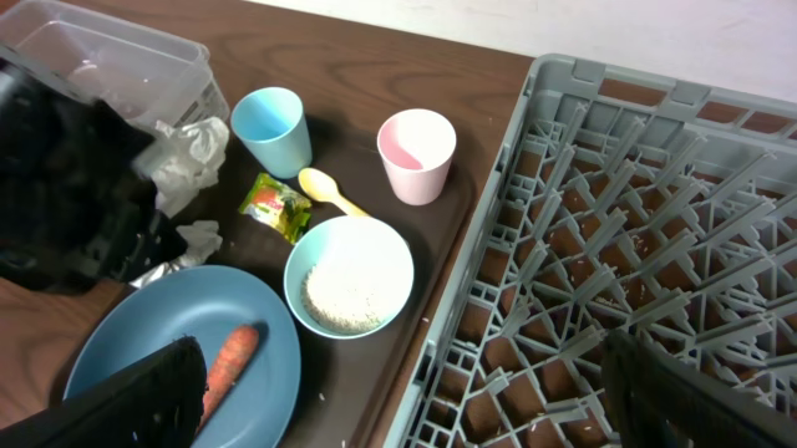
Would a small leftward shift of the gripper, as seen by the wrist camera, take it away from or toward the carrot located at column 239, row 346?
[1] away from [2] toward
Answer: [2]
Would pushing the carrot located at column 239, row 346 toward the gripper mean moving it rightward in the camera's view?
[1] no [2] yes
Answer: [2]
